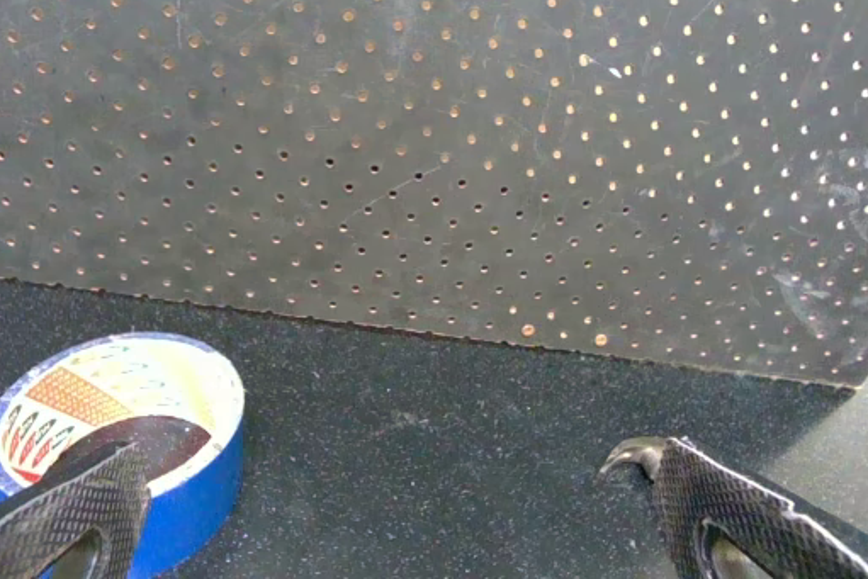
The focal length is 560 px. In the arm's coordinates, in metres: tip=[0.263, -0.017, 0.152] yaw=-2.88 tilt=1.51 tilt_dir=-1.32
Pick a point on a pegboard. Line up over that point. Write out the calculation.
Pegboard: pixel (593, 160)
Where the gripper would land: below the image
Gap right in the image ≈ 0.112 m
Gap up in the image ≈ 0.247 m
Image right, in the arm's axes = (cos(yaw), sin(yaw)) = (cos(-2.88), sin(-2.88)) = (-0.966, -0.259)
Image up, in the arm's axes = (-sin(yaw), cos(yaw)) = (0.259, -0.966)
Move = gap right · image right + gap up · image up = 0.112 · (-0.966, -0.259) + 0.247 · (0.259, -0.966) = (-0.044, -0.268) m
New position = tip + move = (0.263, -0.017) + (-0.044, -0.268) = (0.219, -0.285) m
Distance to move = √((-0.044)² + (-0.268)²) = 0.272 m
Lined up to begin with (within 0.02 m)? 0.272 ≥ 0.02, so no
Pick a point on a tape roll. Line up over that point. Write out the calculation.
Tape roll: pixel (146, 386)
Where the gripper would land: below the image
Gap right in the image ≈ -0.101 m
Gap up in the image ≈ 0.121 m
Image right, in the arm's axes = (cos(yaw), sin(yaw)) = (cos(-2.88), sin(-2.88)) = (-0.966, -0.259)
Image up, in the arm's axes = (-sin(yaw), cos(yaw)) = (0.259, -0.966)
Move = gap right · image right + gap up · image up = -0.101 · (-0.966, -0.259) + 0.121 · (0.259, -0.966) = (0.129, -0.091) m
New position = tip + move = (0.263, -0.017) + (0.129, -0.091) = (0.392, -0.108) m
Distance to move = √(0.129² + (-0.091)²) = 0.158 m
Lined up to begin with (within 0.02 m)? 0.158 ≥ 0.02, so no
